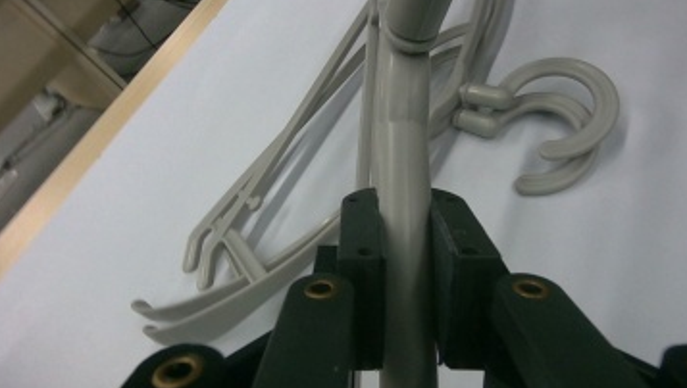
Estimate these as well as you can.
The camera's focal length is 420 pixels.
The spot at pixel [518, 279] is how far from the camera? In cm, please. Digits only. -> 7.0
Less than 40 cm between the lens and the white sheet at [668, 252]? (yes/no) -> yes
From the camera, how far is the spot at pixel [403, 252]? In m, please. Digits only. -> 0.091
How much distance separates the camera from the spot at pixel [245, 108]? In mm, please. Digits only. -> 362
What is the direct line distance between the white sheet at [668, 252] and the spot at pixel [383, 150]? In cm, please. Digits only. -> 16.3
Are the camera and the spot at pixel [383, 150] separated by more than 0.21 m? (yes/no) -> no
